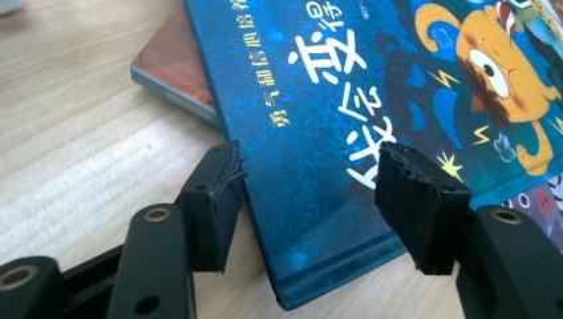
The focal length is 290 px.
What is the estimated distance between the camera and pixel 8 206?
102 mm

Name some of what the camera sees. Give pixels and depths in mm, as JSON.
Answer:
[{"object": "light wooden table", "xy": [72, 140], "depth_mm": 115}, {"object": "dark blue hardcover picture book", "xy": [319, 133], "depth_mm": 114}]

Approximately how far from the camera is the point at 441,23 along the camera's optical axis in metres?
0.18

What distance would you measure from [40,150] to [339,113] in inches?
4.69

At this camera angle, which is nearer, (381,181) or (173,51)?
(381,181)

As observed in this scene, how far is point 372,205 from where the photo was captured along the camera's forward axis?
0.376ft

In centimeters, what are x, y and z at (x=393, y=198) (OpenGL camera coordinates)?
(3.5, -1.2, -8.9)

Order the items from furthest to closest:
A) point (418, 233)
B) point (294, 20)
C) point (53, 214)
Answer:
1. point (294, 20)
2. point (53, 214)
3. point (418, 233)

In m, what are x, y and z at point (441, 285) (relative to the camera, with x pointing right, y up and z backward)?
(0.087, -0.068, -0.155)

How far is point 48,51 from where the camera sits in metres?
0.12

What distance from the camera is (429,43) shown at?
0.557ft

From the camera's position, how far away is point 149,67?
0.372ft

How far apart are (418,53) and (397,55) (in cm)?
1.7

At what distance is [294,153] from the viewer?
10.6cm

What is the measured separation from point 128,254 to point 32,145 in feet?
0.29

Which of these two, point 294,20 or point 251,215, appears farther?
point 294,20

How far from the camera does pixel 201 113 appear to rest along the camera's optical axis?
0.375 ft

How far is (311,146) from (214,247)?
5.4 cm
